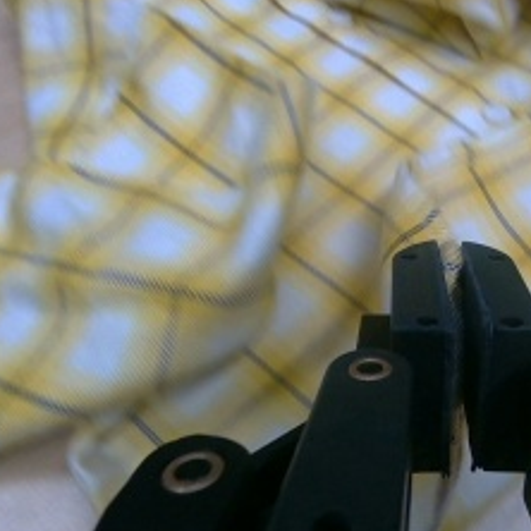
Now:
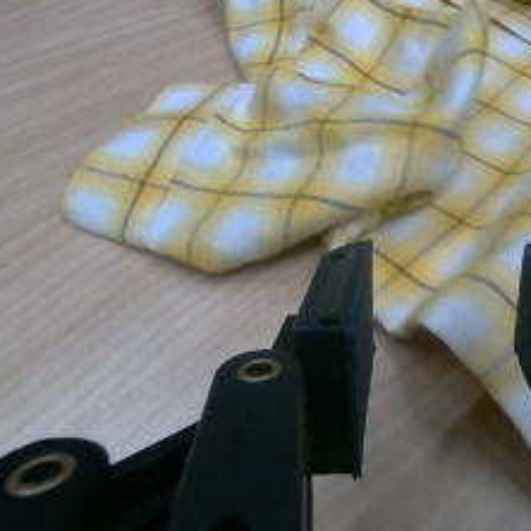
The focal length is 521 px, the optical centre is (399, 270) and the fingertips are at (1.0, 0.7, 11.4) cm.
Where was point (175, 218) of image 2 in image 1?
out of view
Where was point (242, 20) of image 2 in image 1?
[41, 61]
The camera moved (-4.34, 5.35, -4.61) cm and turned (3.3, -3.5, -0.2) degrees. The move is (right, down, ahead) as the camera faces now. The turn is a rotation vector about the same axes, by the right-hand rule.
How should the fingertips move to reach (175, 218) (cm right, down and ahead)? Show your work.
Same point in image 1: out of view, so can't triangulate
Depth by eye ≈ 17.0 cm
Right of the camera = (x − centre x) × depth ÷ focal length = (175 − 399) × 17.0 ÷ 521 = -7.3 cm
Down from the camera = (y − centre y) × depth ÷ focal length = (218 − 270) × 17.0 ÷ 521 = -1.7 cm
From the fingertips = (right, down, depth) − fingertips = (-7.3, -1.7, 17.0) − (1.0, 0.7, 11.4) = (-8.3, -2.4, 5.6) cm
Between the fingers? no
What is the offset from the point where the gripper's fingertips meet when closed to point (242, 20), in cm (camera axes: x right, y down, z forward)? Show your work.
Same point in image 1: (41, 61)
Lens distortion: small
Without the rotation = (41, 61) rotated by (-3.3, 3.5, 0.2) degrees = (93, 101)
Parallax in x = 93 − 242 = -149 px
Pixels from centre = 93 − 399 = -306 px
Depth = (focal length × move right − pixels from centre × move ahead) ÷ parallax = (521 × (-4.34) − (-306) × (-4.61)) ÷ (-149) = (-2261.14 − 1410.66) ÷ (-149) = -3671.8 ÷ (-149) = 24.6 cm
Right of the camera = (x − centre x) × depth ÷ focal length = (242 − 399) × 24.6 ÷ 521 = -7.4 cm
Down from the camera = (y − centre y) × depth ÷ focal length = (20 − 270) × 24.6 ÷ 521 = -11.8 cm
From the fingertips = (right, down, depth) − fingertips = (-7.4, -11.8, 24.6) − (1.0, 0.7, 11.4) = (-8.4, -12.5, 13.2) cm
Between the fingers? no
